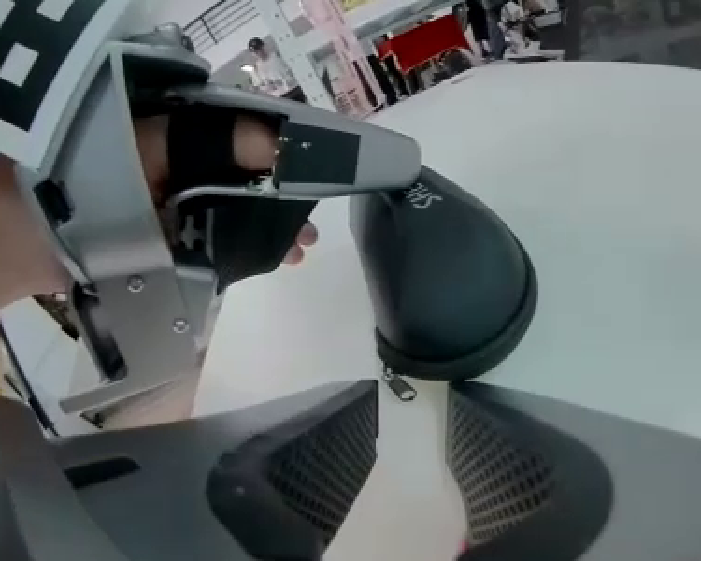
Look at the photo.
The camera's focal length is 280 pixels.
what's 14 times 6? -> 84
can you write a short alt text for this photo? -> a hand-held gripper holds a dark zippered item over a white table while another gripper's jaws reach in from below.
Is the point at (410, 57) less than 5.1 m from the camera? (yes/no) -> yes
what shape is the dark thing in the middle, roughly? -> it's a rounded teardrop-like shape, narrower at the top and wider at the bottom.
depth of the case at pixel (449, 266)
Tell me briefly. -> Its depth is about 0.103 m.
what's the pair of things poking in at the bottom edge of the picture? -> those are the two jaws of a gripper, with textured dark pads on their inner sides.
